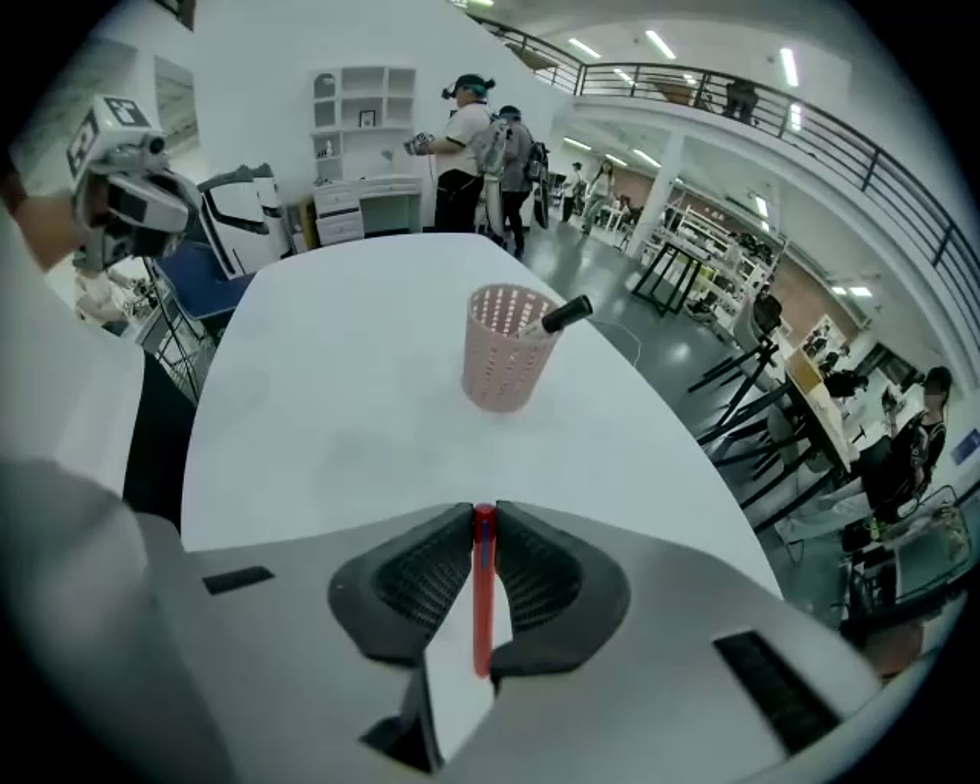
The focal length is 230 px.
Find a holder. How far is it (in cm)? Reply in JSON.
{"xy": [506, 349], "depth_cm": 19.2}
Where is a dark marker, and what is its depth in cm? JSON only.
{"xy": [565, 313], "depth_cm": 17.6}
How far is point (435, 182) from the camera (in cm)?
209.5
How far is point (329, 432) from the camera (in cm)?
21.3
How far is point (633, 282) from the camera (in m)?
2.645
